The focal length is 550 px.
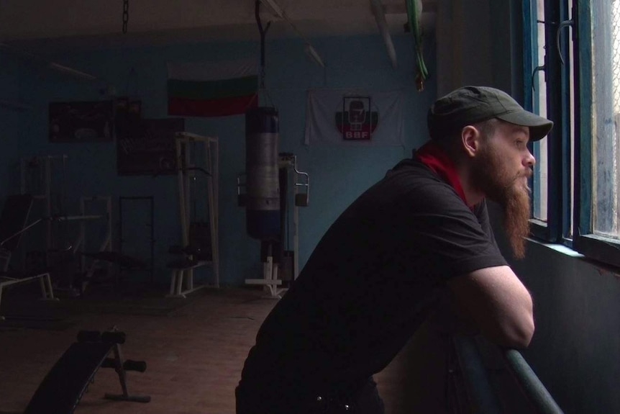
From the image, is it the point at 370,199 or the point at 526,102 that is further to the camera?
the point at 526,102

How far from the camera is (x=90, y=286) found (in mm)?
7012

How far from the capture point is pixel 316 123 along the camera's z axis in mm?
7008

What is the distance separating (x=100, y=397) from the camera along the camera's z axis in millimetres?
3311

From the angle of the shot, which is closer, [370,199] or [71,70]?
[370,199]

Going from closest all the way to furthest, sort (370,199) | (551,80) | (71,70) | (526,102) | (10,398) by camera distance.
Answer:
(370,199)
(551,80)
(526,102)
(10,398)
(71,70)

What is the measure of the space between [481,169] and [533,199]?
1800 mm

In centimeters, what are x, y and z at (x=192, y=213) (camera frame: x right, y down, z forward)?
(-155, 9, 723)

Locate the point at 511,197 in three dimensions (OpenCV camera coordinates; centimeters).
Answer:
(43, -2, 116)

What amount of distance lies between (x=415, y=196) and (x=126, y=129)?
275 inches

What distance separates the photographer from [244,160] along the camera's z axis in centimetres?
720

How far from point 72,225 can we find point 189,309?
116 inches

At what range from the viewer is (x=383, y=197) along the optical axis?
3.37 ft

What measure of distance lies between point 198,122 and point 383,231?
21.5ft

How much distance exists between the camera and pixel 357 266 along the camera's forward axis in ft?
3.43

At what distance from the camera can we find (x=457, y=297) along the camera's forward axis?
995 mm

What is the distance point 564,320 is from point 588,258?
0.26 m

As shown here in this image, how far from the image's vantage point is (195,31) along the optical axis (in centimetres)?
679

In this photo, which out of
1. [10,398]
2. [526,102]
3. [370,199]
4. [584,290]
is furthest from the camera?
[10,398]

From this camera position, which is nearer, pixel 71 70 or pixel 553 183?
pixel 553 183

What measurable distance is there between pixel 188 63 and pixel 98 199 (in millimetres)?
2126

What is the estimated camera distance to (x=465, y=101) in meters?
1.11

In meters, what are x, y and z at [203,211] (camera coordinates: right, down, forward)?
(-1.41, 0.06, 7.25)
